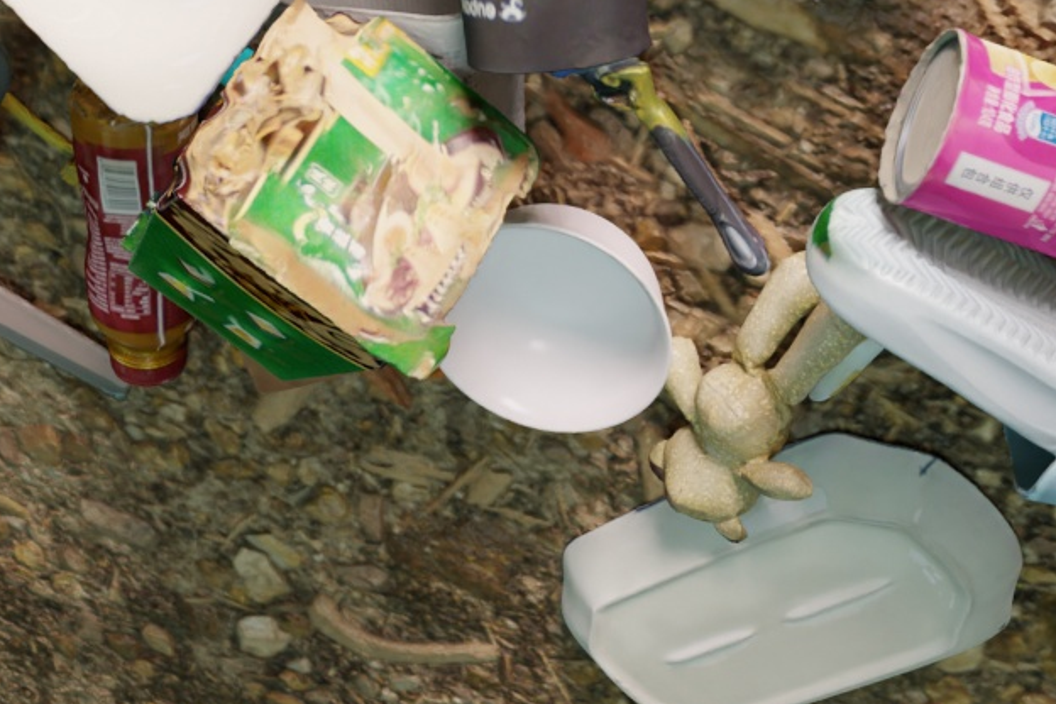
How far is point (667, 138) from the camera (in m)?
0.67
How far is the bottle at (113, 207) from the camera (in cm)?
76.8
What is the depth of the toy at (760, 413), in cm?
73.1
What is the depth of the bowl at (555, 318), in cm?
71.5
